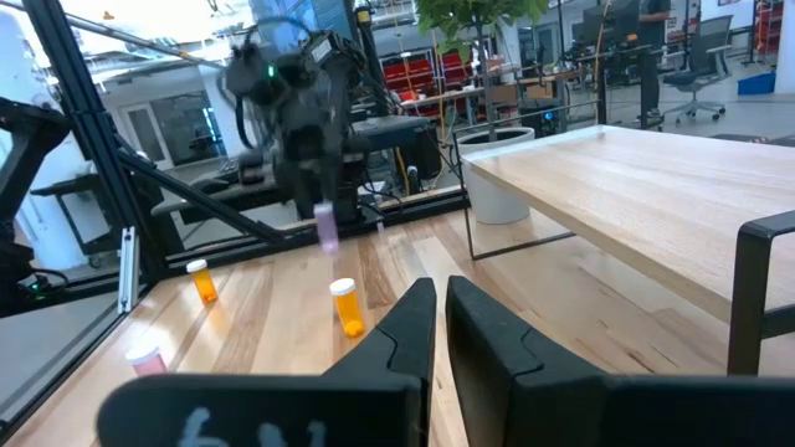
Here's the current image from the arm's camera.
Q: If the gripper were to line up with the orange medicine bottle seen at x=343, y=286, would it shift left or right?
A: left
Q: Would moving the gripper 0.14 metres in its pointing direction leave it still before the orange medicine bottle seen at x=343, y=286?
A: yes
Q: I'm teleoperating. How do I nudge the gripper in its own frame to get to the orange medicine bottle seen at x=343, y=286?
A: left 0.073 metres; down 0.154 metres; forward 0.281 metres
